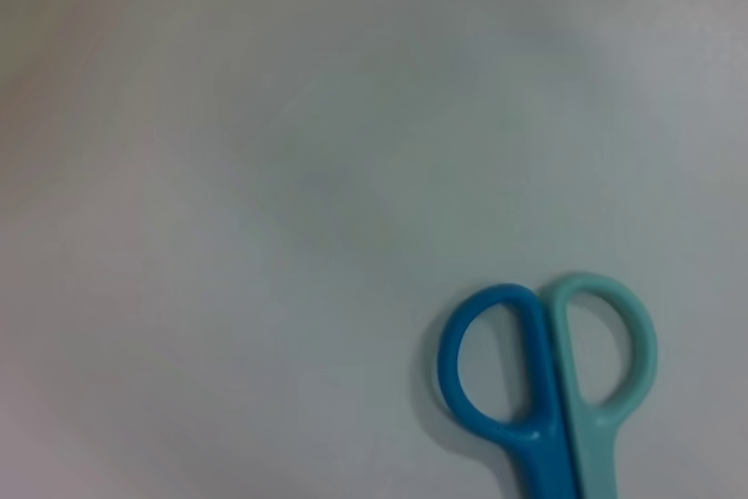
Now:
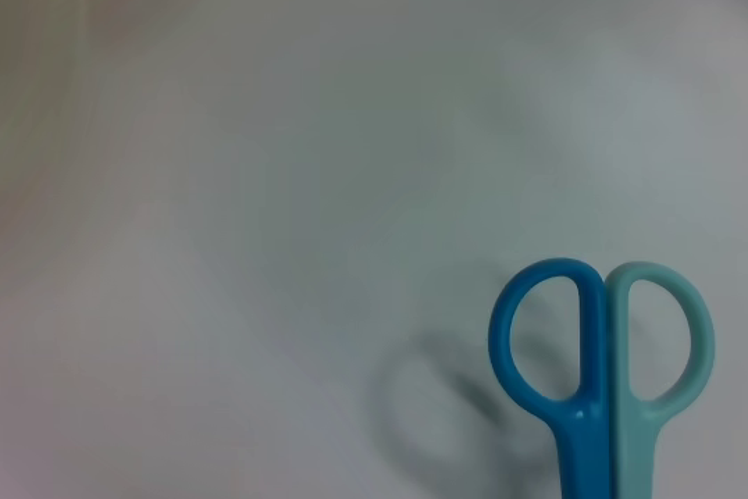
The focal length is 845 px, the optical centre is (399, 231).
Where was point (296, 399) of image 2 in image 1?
[318, 320]
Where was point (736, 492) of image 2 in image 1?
out of view
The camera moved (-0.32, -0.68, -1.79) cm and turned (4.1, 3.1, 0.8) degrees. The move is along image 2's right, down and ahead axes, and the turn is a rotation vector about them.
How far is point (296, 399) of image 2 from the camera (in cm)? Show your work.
In image 1: (318, 320)
Lens distortion: small
Corrected for the turn = (318, 320) rotated by (-4.1, -3.1, -0.8) degrees = (272, 384)
Parallax in x = 272 - 296 = -24 px
Pixels from centre = 272 - 399 = -127 px
Depth = (focal length · move right - pixels from centre · move ahead) / parallax = (845 · (-0.32) - (-127) · (-1.79)) / (-24) = (-270.4 - 227.33) / (-24) = -497.73 / (-24) = 20.7 cm
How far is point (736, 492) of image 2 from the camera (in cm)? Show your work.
In image 1: out of view, so can't triangulate
Depth by eye ≈ 22.7 cm
